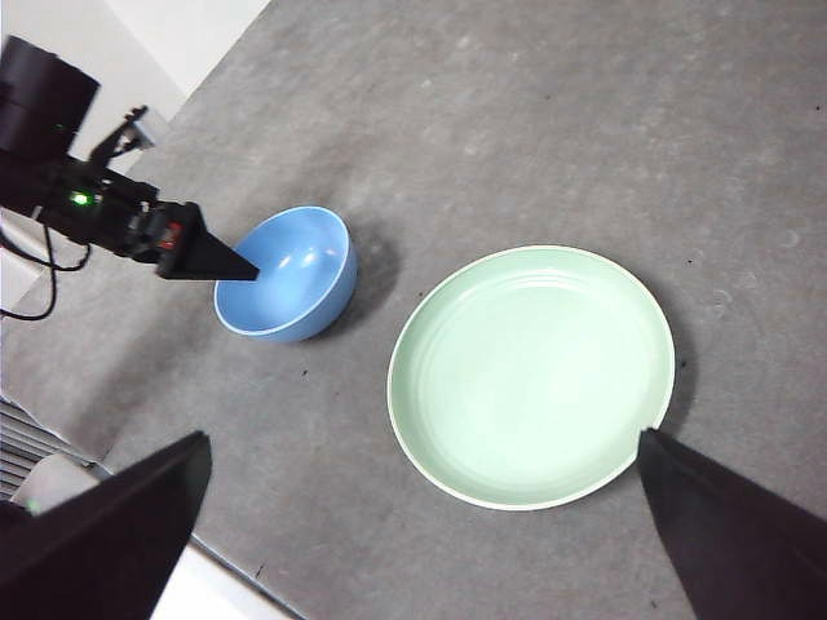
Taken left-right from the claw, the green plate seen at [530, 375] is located 3.0 inches right.
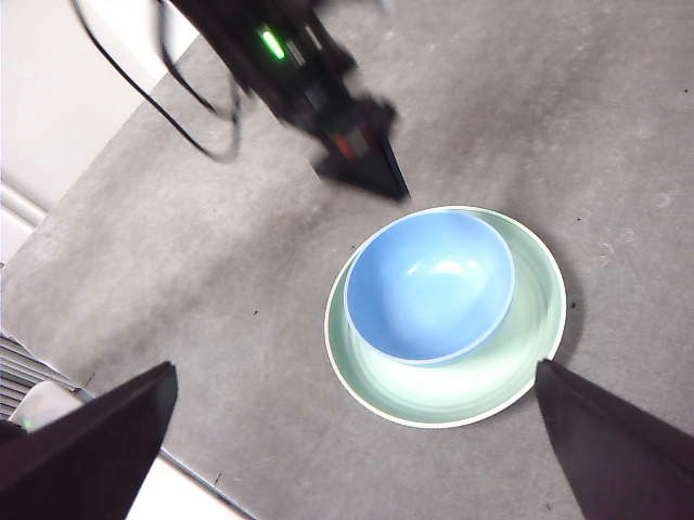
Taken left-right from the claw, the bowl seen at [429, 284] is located 2.6 inches right.
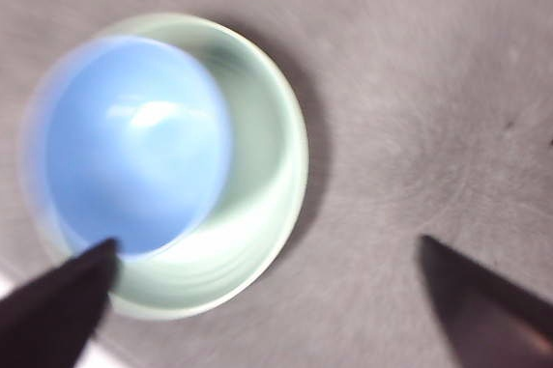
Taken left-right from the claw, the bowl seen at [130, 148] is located 3.9 inches left.
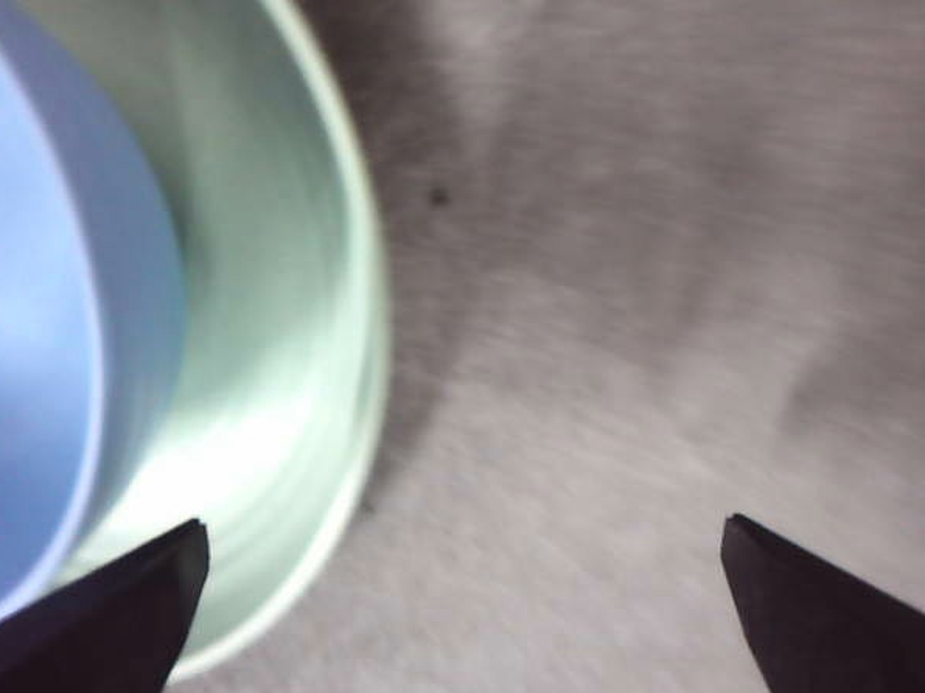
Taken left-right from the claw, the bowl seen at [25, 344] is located 4.4 inches left.
